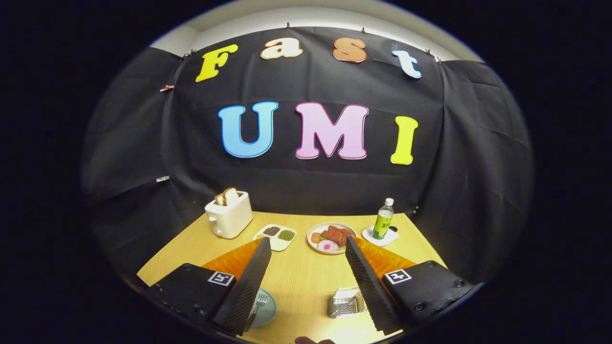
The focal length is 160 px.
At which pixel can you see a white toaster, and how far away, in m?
[229, 215], 0.543 m

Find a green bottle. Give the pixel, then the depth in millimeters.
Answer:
(383, 220), 507 millimeters

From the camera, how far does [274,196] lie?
2.776 ft

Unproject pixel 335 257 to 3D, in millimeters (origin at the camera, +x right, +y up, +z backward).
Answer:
(93, -321, -485)

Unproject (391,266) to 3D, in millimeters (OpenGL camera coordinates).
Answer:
(56, -70, -80)

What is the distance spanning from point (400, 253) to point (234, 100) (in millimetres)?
1129

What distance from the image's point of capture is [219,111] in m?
0.70

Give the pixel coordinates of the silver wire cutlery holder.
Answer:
[345, 303]

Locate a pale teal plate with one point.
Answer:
(267, 310)

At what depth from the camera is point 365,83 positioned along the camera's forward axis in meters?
0.66

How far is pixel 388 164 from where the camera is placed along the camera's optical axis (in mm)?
792

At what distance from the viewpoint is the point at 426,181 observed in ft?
2.73

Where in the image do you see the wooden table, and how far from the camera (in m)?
(301, 282), 0.367 m

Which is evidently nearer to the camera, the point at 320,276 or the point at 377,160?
the point at 320,276

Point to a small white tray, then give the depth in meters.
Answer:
(277,236), 0.592 meters

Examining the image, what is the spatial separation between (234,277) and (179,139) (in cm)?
111.1

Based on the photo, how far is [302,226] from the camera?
708 mm

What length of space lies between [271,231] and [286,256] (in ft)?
0.56

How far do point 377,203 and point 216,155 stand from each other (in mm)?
994

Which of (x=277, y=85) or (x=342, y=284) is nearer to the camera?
(x=342, y=284)

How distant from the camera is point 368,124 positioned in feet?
2.39

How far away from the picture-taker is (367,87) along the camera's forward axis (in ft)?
2.19

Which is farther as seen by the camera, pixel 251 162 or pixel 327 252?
pixel 251 162
